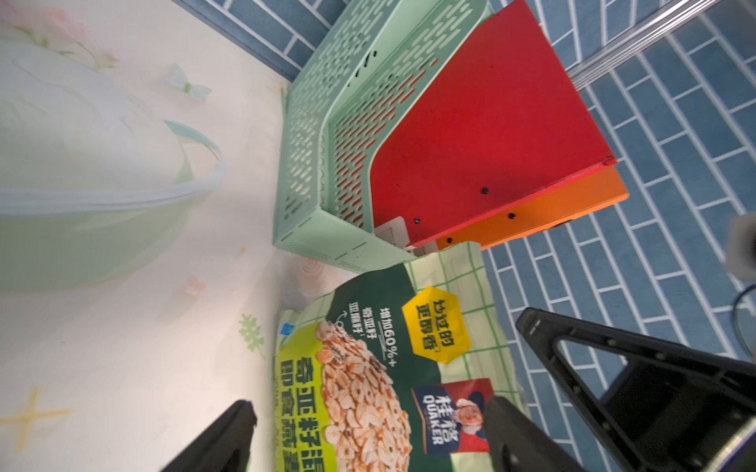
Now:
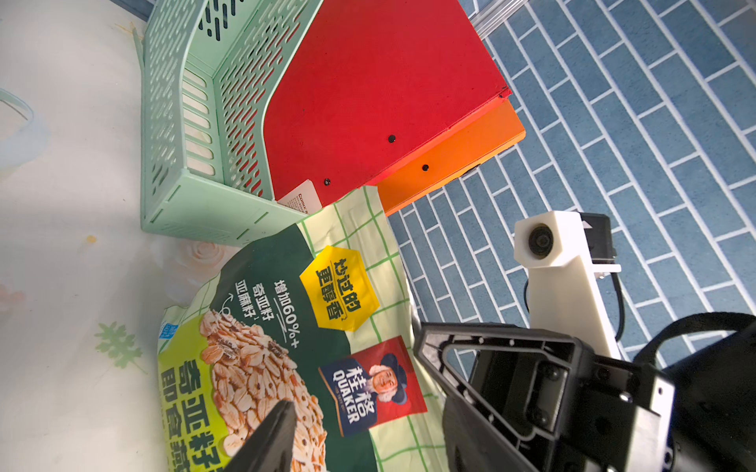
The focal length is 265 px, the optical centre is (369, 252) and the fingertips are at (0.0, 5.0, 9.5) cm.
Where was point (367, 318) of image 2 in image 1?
[459, 355]
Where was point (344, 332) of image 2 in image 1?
[437, 363]
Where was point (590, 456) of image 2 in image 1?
out of view
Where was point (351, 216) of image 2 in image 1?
[453, 265]
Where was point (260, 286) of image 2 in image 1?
[369, 309]
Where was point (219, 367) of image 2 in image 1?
[328, 368]
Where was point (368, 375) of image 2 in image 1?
[455, 406]
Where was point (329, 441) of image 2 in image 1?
[413, 454]
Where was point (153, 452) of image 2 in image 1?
[264, 423]
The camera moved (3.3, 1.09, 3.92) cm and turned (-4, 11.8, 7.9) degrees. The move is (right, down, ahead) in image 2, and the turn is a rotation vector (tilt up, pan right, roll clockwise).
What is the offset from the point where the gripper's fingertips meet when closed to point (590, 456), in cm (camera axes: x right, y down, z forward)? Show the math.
Match in image 1: out of view, so can't triangulate
Estimated depth ≈ 11.3 cm
Right of the camera ≈ 9.5 cm
Down from the camera ≈ 8.1 cm
Offset = (right, down, depth) - fingertips = (9.5, 8.1, 11.3) - (0.0, 5.0, 9.5) = (9.5, 3.1, 1.8) cm
Between the fingers? no
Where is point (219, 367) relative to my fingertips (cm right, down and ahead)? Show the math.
Match in image 1: (328, 368)
Lens distortion: small
With the camera's turn undone = (328, 368) rotated by (4, -11.8, -7.9) degrees = (288, 360)
Disparity in x = 288 - 219 = 69 px
Pixels from centre = 288 - 369 = -81 px
Depth = (focal length * move right - pixels from centre * move ahead) / disparity = (265 * 3.3 - (-81) * 3.92) / 69 = (874.5 - (-317.52)) / 69 = 1192.02 / 69 = 17.3 cm
Right of the camera ≈ -9.8 cm
Down from the camera ≈ 7.0 cm
Offset = (right, down, depth) - fingertips = (-9.8, 7.0, 17.3) - (0.0, 5.0, 9.5) = (-9.8, 2.0, 7.8) cm
Between the fingers? no
